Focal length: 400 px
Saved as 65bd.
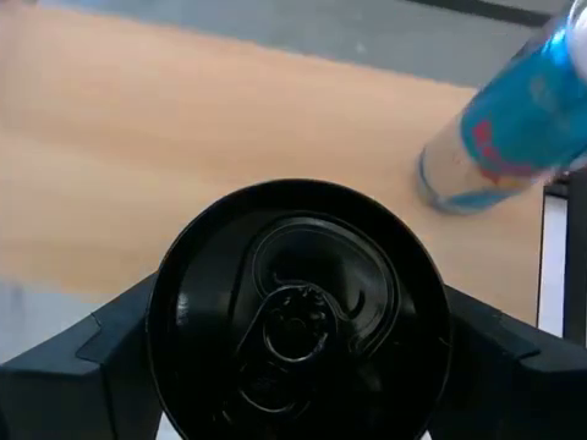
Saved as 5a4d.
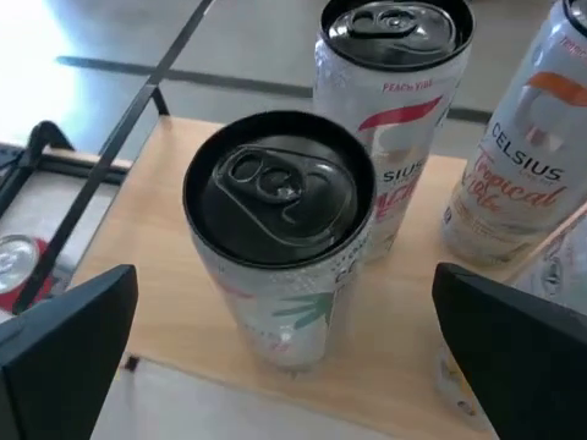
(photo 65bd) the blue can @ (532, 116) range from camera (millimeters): 153
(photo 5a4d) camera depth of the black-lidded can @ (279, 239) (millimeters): 105
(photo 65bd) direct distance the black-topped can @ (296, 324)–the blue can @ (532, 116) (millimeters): 130
